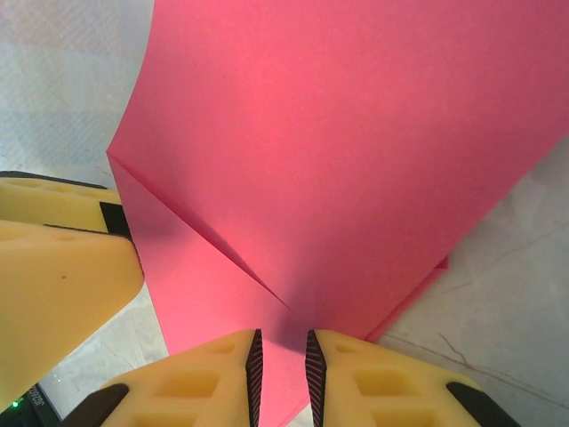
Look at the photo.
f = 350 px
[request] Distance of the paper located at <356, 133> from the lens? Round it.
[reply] 7 centimetres
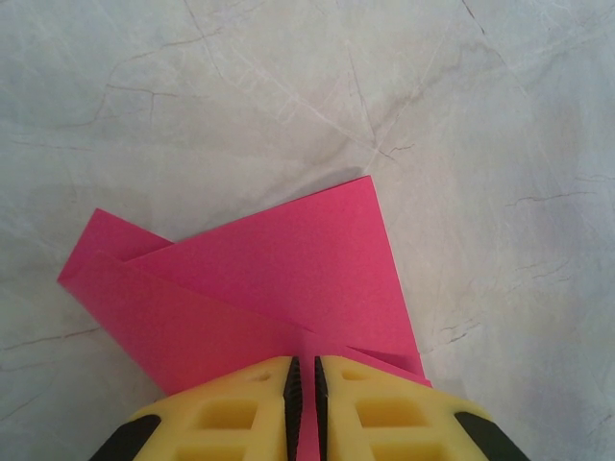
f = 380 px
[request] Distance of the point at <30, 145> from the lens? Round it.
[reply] 7 centimetres
